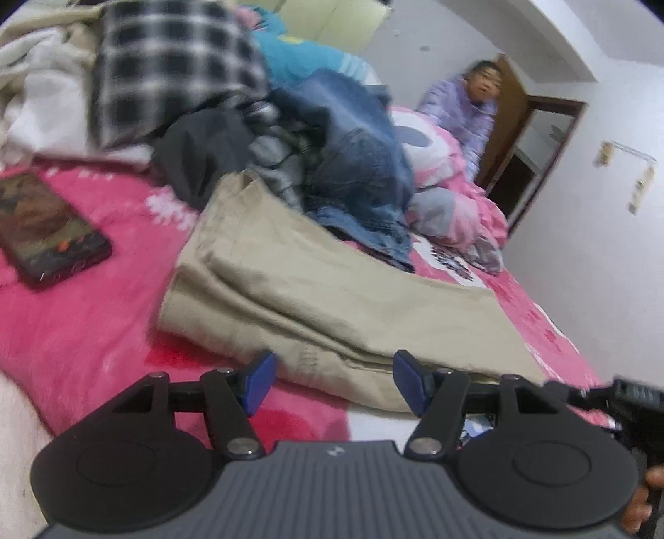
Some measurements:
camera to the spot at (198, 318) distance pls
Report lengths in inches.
The camera is 5.8 in from the spot at (198, 318).

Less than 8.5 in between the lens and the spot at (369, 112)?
no

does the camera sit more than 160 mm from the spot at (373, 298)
yes

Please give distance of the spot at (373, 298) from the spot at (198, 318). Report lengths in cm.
About 16.5 cm apart.

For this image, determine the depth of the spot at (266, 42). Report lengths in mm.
Roughly 495 mm.

